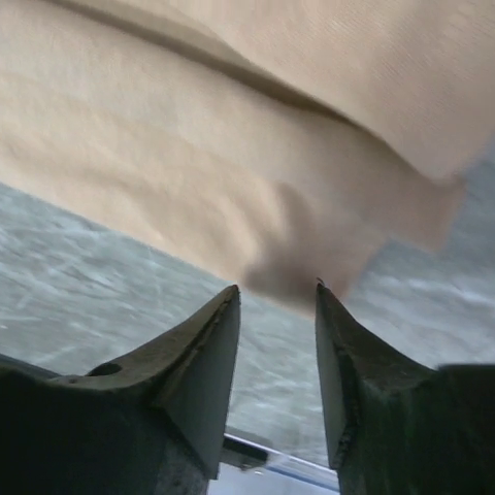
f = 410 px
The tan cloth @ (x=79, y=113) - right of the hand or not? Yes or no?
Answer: no
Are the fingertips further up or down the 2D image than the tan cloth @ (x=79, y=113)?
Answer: The fingertips are further down in the 2D image.
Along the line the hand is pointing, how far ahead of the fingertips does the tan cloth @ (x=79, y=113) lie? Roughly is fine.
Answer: 4 centimetres from the fingertips.
